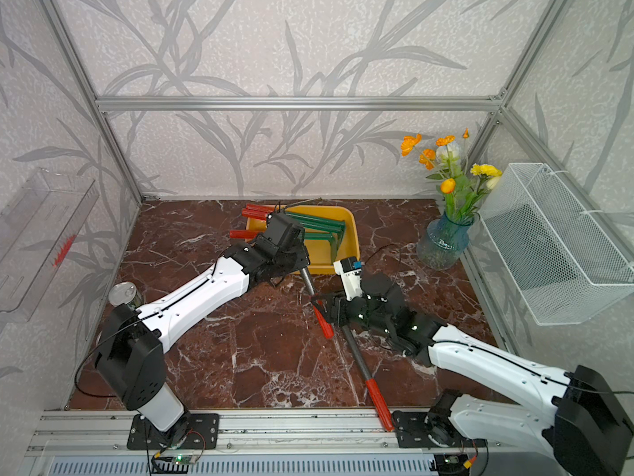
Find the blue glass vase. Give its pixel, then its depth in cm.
(448, 232), 93.2 cm
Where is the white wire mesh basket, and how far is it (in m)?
(523, 225), 0.991 m
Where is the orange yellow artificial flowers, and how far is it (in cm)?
(461, 188), 89.1 cm
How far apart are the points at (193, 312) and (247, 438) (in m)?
0.44
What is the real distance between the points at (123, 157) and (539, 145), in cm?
122.8
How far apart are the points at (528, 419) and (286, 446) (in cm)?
48.1
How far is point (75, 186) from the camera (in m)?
0.90
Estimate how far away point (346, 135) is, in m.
1.08
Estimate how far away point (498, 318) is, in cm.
98.0
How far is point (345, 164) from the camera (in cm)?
116.9
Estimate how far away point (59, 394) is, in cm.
83.5
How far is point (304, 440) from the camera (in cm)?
74.2
